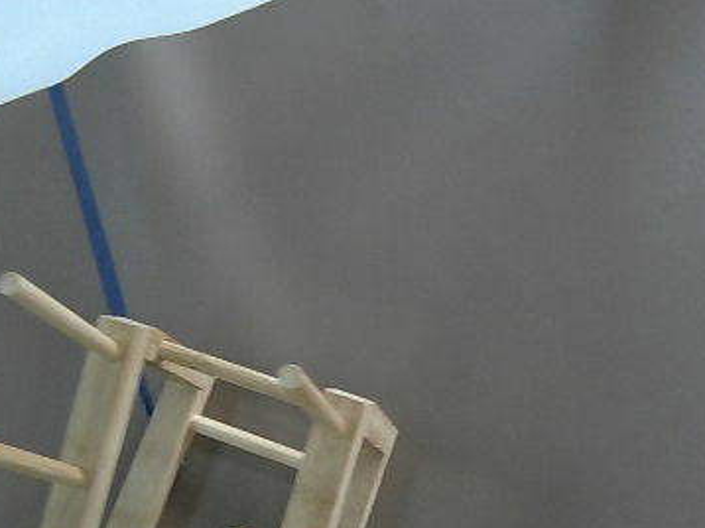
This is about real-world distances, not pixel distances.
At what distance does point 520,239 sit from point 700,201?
0.317 feet

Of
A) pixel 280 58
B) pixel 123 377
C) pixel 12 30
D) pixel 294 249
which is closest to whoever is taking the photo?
pixel 123 377

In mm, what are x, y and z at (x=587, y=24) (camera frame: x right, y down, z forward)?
(135, -137, 529)

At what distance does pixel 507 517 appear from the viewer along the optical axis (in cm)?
43.8

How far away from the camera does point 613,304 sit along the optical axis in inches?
18.39

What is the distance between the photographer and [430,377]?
470 millimetres

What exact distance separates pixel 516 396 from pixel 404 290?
0.08 m

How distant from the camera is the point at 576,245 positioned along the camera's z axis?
0.48 metres

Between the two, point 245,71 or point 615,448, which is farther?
point 245,71

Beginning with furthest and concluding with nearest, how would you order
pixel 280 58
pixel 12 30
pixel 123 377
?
pixel 12 30
pixel 280 58
pixel 123 377

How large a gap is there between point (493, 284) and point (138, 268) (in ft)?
0.65

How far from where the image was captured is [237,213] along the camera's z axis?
1.718 ft

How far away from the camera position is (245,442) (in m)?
0.47

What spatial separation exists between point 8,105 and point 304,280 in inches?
8.73

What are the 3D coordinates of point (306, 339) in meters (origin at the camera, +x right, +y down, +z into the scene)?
(-0.025, 0.041, 0.489)

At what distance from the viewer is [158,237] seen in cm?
52.7

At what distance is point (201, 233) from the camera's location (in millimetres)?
523

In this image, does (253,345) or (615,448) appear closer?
(615,448)

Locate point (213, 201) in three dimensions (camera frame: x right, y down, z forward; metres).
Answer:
(-0.078, -0.035, 0.529)

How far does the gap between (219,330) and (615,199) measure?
0.23 metres

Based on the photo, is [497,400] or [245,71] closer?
[497,400]

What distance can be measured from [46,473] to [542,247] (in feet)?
0.88

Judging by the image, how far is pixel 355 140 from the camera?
52.8 cm
